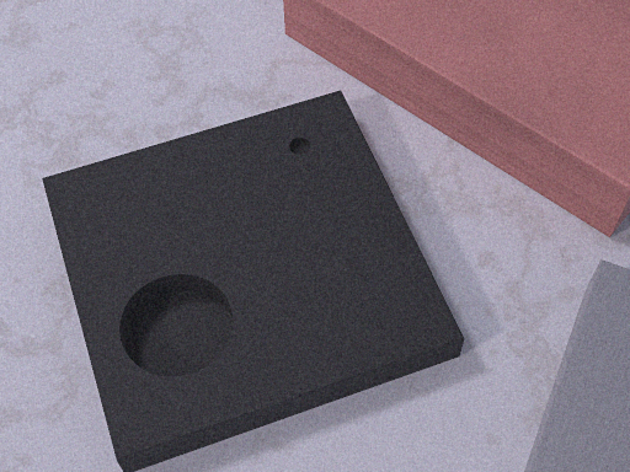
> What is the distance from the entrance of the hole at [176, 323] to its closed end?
0.012 metres
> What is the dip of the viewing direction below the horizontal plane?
59 deg
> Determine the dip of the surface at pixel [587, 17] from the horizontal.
0 deg
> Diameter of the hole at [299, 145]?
0.008 metres
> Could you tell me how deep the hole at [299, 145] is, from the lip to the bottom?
0.004 metres
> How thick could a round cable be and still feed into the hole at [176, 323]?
0.039 metres
